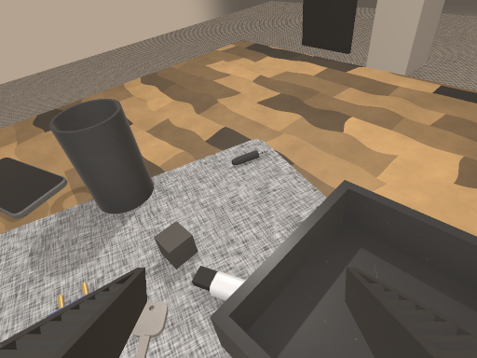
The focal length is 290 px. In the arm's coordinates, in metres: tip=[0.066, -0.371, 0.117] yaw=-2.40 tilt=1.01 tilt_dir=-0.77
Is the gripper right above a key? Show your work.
Key: at (150, 325)
Where the gripper would land, going straight down: (258, 353)
Offset right in the picture ≈ -0.081 m
Offset up in the picture ≈ 0.035 m
Picture right, in the arm's axes = (cos(yaw), sin(yaw)) = (cos(-2.40), sin(-2.40)) = (-0.737, -0.675)
Picture up, in the arm's axes = (-sin(yaw), cos(yaw)) = (0.675, -0.737)
Move = offset right × picture right + offset up × picture up = -0.081 × (-0.737, -0.675) + 0.035 × (0.675, -0.737) = (0.083, 0.029) m
Target = tip + move = (0.066, -0.371) + (0.083, 0.029) = (0.149, -0.342) m
Distance to move = √(0.083² + 0.029²) = 0.088 m
Lined up (within 0.02 m)? 0.088 ≥ 0.02, so no
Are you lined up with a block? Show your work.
Block: at (176, 244)
Where the gripper would land, going straight down: (258, 353)
Offset right in the picture ≈ -0.066 m
Offset up in the picture ≈ 0.091 m
Picture right, in the arm's axes = (cos(yaw), sin(yaw)) = (cos(-2.40), sin(-2.40)) = (-0.737, -0.675)
Picture up, in the arm's axes = (-sin(yaw), cos(yaw)) = (0.675, -0.737)
Move = offset right × picture right + offset up × picture up = -0.066 × (-0.737, -0.675) + 0.091 × (0.675, -0.737) = (0.110, -0.023) m
Target = tip + move = (0.066, -0.371) + (0.110, -0.023) = (0.176, -0.394) m
Distance to move = √(0.110² + (-0.023)²) = 0.112 m
Lined up (within 0.02 m)? 0.112 ≥ 0.02, so no
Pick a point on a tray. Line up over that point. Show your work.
Tray: at (314, 272)
Where the gripper would land, going straight down: (258, 353)
Offset right in the picture ≈ 0.046 m
Offset up in the picture ≈ 0.071 m
Picture right, in the arm's axes = (cos(yaw), sin(yaw)) = (cos(-2.40), sin(-2.40)) = (-0.737, -0.675)
Picture up, in the arm's axes = (-sin(yaw), cos(yaw)) = (0.675, -0.737)
Move = offset right × picture right + offset up × picture up = 0.046 × (-0.737, -0.675) + 0.071 × (0.675, -0.737) = (0.014, -0.083) m
Target = tip + move = (0.066, -0.371) + (0.014, -0.083) = (0.080, -0.454) m
Distance to move = √(0.014² + (-0.083)²) = 0.084 m
Lined up before moving (within 0.02 m)? 0.084 ≥ 0.02, so no
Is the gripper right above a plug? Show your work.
Plug: at (216, 282)
Where the gripper would land, going straight down: (258, 353)
Offset right in the picture ≈ -0.032 m
Offset up in the picture ≈ 0.060 m
Picture right, in the arm's axes = (cos(yaw), sin(yaw)) = (cos(-2.40), sin(-2.40)) = (-0.737, -0.675)
Picture up, in the arm's axes = (-sin(yaw), cos(yaw)) = (0.675, -0.737)
Move = offset right × picture right + offset up × picture up = -0.032 × (-0.737, -0.675) + 0.060 × (0.675, -0.737) = (0.064, -0.023) m
Target = tip + move = (0.066, -0.371) + (0.064, -0.023) = (0.130, -0.394) m
Distance to move = √(0.064² + (-0.023)²) = 0.068 m
Lined up (within 0.02 m)? 0.068 ≥ 0.02, so no
